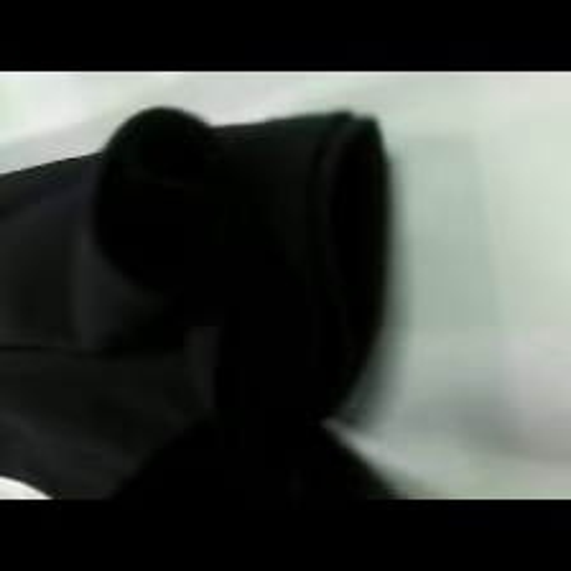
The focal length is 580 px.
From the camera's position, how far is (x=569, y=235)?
0.388ft

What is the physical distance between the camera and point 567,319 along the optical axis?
12.4cm

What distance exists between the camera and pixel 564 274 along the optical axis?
0.122m

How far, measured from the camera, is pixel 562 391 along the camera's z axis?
0.429ft
